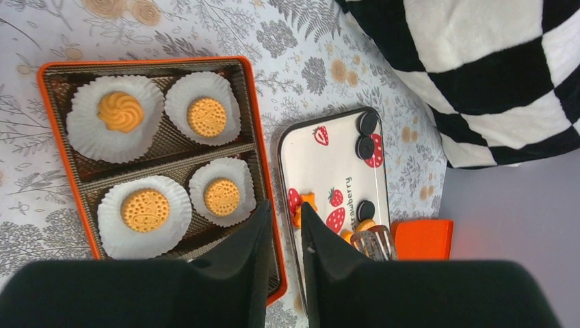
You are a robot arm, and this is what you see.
Estimate the round golden cookie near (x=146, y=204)'s position minus the fingertip point, component-wise along the camera axes x right, y up, z backward, in centimetres.
(-15.8, -2.3, -17.3)

I'm trying to figure out where the white paper cup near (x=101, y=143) is compared to the tips of the gripper fingers. Can you give me x, y, z in centimetres? The axes follow the camera: x right, y up, z backward.
(-19.2, 4.2, -14.8)

